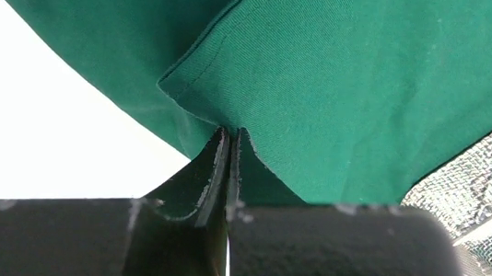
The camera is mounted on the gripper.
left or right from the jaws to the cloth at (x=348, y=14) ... right
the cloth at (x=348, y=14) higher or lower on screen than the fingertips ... higher
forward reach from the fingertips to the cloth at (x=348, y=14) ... 0.056 m
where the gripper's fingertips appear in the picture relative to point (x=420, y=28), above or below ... below
